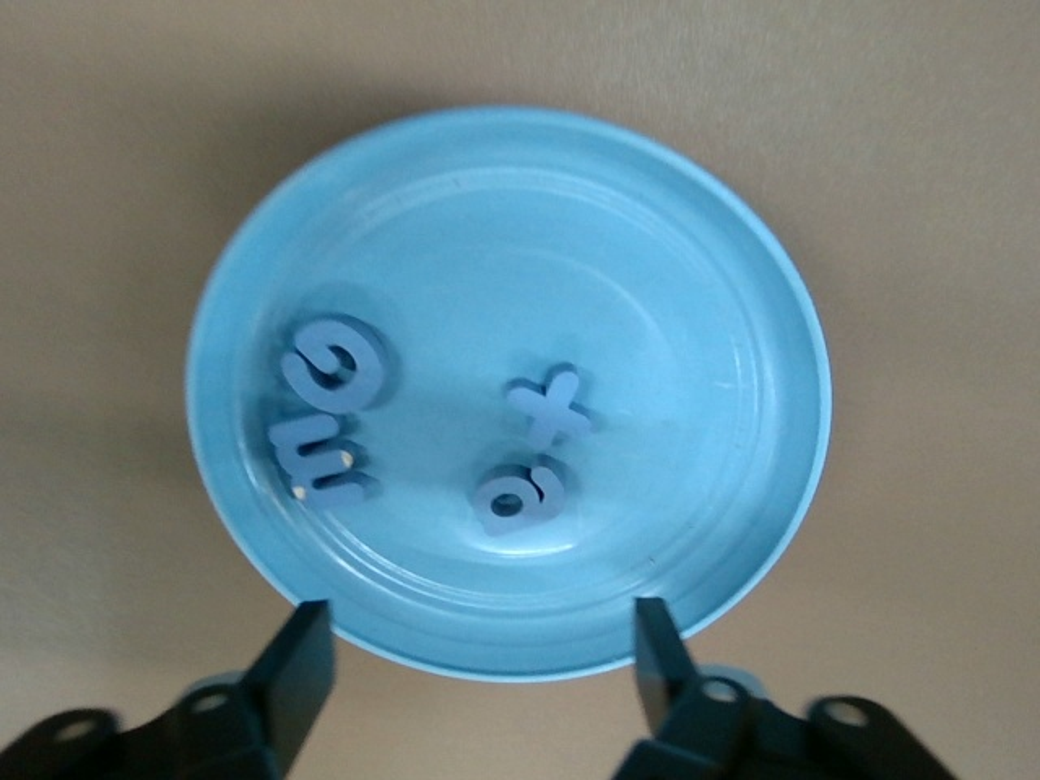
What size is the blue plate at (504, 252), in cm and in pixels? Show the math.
Actual size: about 19.3 cm
Edges: (187, 394), (829, 394)
Size in the image = 829 - 187 = 642 px
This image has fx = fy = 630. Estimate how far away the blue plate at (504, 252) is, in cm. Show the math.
Distance from the camera = focal length * actual size / size in the image = 630 * 19.3 / 642 = 18.9 cm
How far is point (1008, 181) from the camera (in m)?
0.183
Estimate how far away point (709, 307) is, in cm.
19.4
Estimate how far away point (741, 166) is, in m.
0.184
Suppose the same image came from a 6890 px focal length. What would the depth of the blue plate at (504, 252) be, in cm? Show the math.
Distance from the camera = focal length * actual size / size in the image = 6890 * 19.3 / 642 = 207.1 cm
